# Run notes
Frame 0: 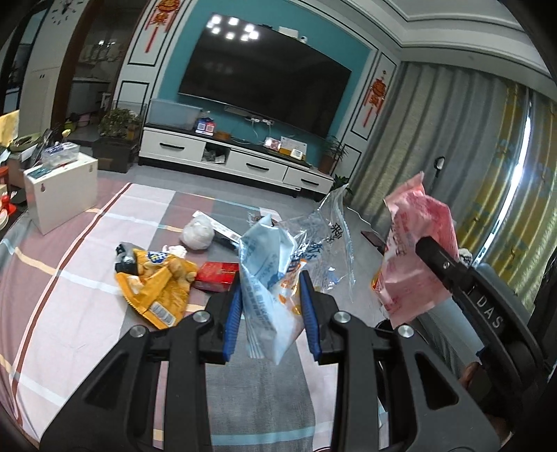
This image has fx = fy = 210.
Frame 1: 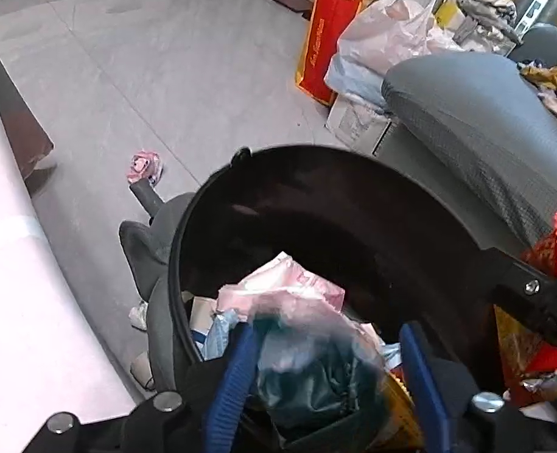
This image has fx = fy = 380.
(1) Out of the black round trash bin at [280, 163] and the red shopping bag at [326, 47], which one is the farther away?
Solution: the red shopping bag
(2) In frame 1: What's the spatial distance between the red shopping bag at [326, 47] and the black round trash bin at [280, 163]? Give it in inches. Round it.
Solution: 36 inches
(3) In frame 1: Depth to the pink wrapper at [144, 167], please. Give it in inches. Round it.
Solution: 28 inches
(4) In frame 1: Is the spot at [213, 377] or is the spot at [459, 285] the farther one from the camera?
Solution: the spot at [459, 285]
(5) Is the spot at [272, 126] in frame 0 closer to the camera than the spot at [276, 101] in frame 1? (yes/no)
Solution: no
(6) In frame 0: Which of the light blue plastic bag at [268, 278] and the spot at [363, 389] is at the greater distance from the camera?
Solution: the light blue plastic bag at [268, 278]
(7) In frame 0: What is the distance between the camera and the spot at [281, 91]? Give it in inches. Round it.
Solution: 76 inches
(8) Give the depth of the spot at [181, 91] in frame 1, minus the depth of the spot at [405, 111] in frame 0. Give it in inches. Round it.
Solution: -43 inches
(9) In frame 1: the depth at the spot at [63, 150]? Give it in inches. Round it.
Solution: 28 inches
